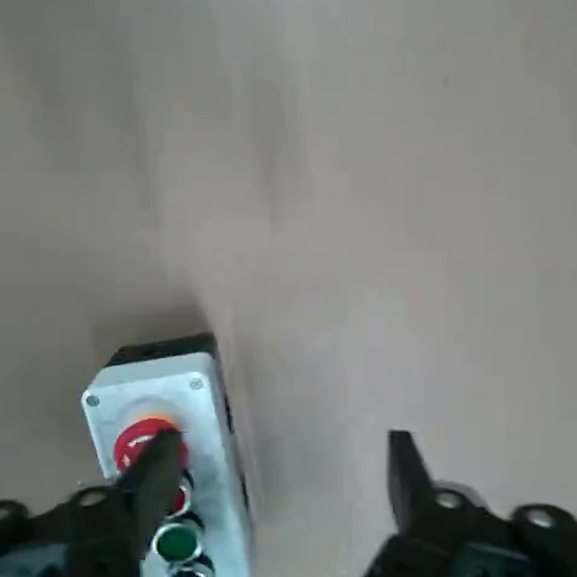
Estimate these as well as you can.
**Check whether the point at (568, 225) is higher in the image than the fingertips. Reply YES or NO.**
YES

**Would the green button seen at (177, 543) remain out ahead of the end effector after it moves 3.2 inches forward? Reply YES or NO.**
YES

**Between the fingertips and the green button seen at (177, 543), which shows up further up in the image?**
the fingertips

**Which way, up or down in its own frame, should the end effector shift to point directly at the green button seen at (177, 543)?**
down

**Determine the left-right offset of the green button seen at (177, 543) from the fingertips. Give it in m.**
0.073 metres left

